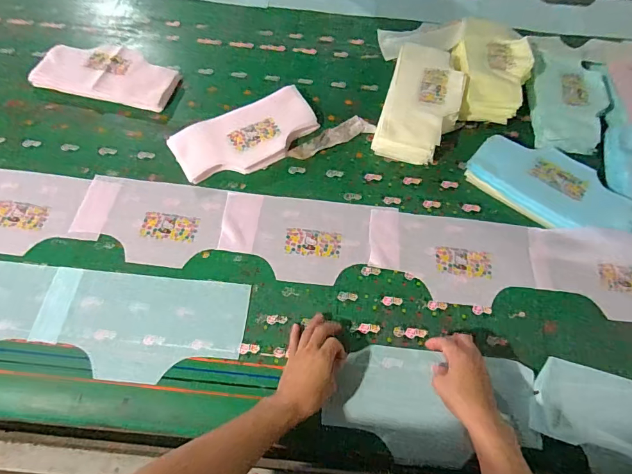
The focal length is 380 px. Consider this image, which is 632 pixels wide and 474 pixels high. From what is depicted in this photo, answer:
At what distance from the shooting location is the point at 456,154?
783mm

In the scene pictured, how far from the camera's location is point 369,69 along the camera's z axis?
888mm

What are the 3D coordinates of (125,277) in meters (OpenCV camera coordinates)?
(-0.323, 0.069, 0.647)

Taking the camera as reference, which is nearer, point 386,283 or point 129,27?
point 386,283

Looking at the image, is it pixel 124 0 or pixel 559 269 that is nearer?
pixel 559 269

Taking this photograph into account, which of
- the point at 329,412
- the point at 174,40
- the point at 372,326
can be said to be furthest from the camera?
the point at 174,40

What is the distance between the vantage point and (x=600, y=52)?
870 millimetres

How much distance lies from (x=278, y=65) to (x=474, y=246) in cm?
59.1

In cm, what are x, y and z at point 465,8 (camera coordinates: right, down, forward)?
(38.8, -59.3, 98.5)

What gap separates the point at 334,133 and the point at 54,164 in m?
0.554

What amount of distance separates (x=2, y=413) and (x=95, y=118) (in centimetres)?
55.1

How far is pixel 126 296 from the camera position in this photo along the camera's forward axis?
63.2 centimetres

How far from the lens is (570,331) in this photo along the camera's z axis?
64.0 cm

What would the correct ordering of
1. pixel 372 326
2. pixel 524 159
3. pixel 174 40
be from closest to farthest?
pixel 372 326 → pixel 524 159 → pixel 174 40

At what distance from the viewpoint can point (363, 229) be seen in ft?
2.312

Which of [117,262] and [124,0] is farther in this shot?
[124,0]

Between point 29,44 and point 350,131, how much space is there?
75.8cm

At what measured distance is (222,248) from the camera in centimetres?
68.0

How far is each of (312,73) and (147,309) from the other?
0.614 m

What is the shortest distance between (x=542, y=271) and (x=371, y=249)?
306 mm

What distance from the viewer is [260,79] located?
858 millimetres

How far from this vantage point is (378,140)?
0.756 m

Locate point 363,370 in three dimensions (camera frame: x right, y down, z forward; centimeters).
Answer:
(7.4, 21.0, 59.7)
